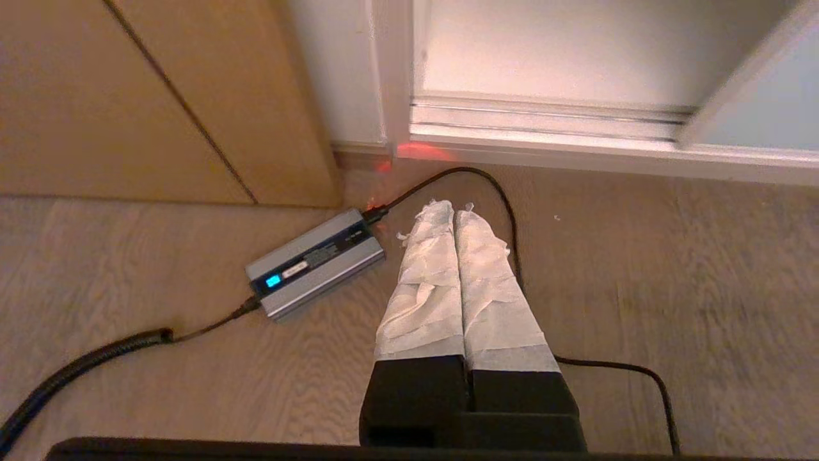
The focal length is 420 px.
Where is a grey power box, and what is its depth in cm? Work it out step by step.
Location: (294, 274)
Edge pixels: (256, 295), (370, 231)
Size in the image = √((370 - 256)² + (295 - 231)²) = 131 px
Real size ≈ 21.3 cm
Distance from the camera = focal length · real size / size in the image = 420 · 21.3 / 131 = 68.3 cm
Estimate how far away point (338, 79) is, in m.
0.63
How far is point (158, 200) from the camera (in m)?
0.81
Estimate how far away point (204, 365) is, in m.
0.69
